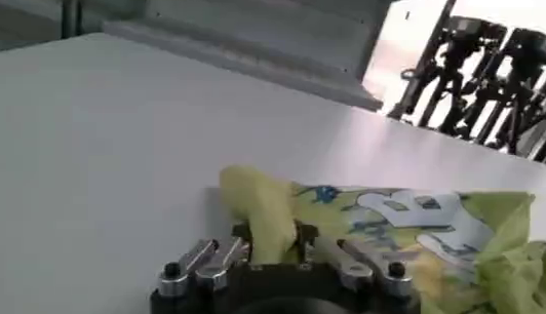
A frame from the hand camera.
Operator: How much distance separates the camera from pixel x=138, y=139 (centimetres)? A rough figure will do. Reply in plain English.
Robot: The depth is 29 centimeters.
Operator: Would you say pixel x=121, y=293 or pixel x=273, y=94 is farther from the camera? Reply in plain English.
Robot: Pixel x=273, y=94 is farther.
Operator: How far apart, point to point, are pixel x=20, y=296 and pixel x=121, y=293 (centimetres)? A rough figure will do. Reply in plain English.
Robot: approx 4 centimeters
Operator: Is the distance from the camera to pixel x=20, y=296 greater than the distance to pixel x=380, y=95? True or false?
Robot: false
